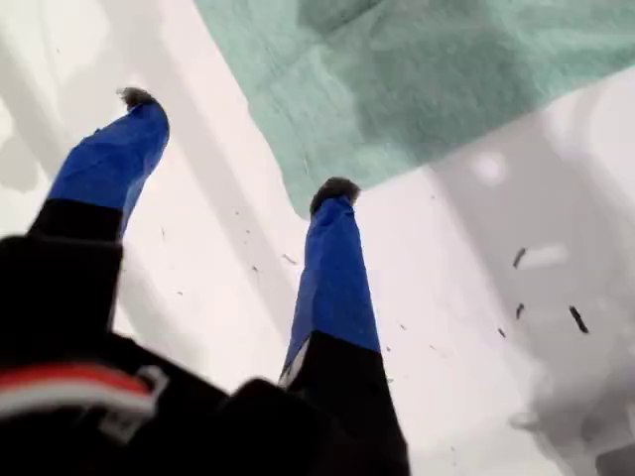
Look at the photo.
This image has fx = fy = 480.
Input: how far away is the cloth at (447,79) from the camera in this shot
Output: 0.216 m
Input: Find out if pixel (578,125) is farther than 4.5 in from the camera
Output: yes
